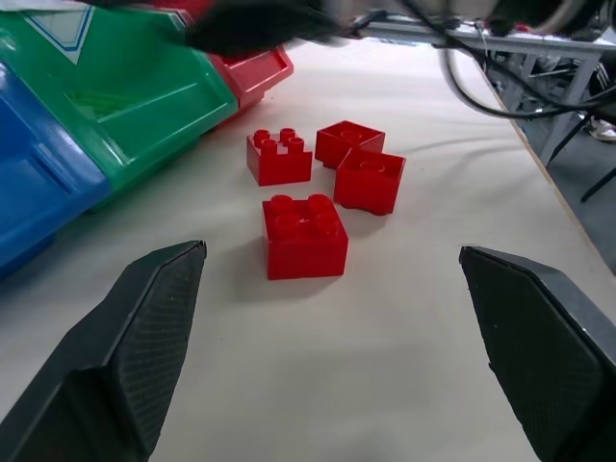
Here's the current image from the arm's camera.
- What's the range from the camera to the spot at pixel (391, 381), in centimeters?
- about 12.0 cm
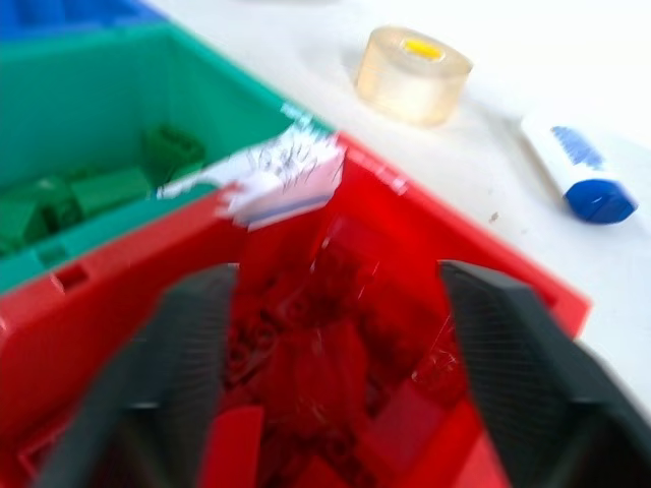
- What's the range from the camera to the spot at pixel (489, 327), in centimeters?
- about 7.5 cm
